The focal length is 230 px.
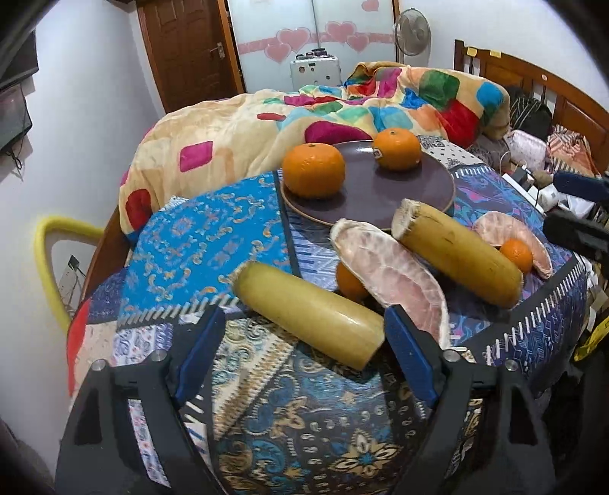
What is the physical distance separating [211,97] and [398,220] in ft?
8.845

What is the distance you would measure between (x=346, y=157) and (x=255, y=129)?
319 mm

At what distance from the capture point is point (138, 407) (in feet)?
0.372

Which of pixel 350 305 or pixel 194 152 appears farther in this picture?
pixel 194 152

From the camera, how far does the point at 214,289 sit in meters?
0.192

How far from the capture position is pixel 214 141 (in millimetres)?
504

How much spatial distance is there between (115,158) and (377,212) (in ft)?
6.180

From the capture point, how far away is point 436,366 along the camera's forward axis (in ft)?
0.207

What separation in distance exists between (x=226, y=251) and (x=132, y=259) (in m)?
0.155

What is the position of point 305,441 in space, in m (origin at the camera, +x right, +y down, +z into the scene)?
(0.000, 0.113, 0.099)

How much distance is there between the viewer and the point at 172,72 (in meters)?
1.681

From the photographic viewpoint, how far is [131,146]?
144.3 centimetres

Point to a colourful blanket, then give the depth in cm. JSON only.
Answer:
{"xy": [305, 114], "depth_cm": 48.3}

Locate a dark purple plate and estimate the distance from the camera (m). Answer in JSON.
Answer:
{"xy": [400, 190], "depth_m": 0.243}

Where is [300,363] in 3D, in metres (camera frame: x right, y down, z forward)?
(-0.003, 0.077, 0.139)

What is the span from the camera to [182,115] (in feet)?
1.919

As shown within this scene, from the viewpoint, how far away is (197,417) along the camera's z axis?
0.368ft

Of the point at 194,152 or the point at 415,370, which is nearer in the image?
the point at 415,370

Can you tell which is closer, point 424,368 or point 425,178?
point 424,368
